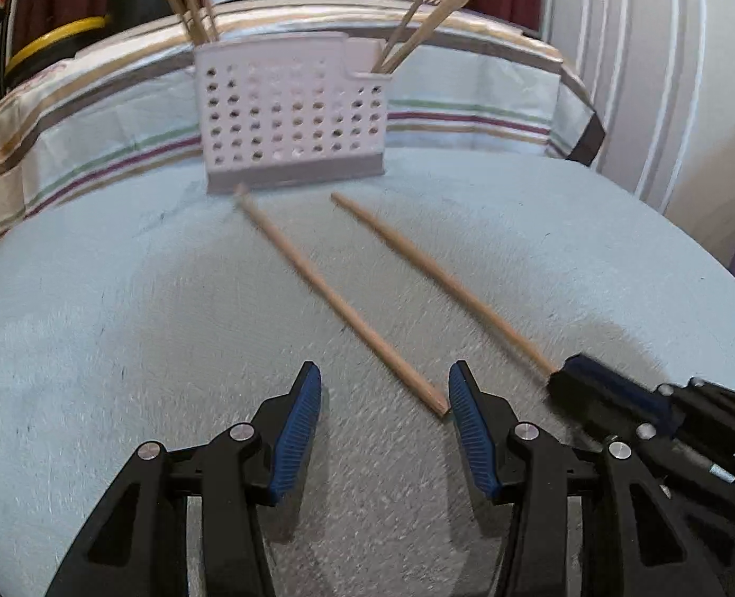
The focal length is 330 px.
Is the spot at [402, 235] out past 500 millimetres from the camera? No.
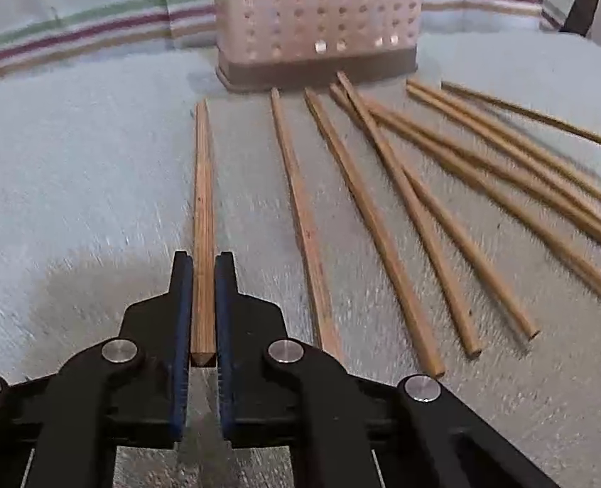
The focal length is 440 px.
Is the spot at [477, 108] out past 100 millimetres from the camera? Yes.
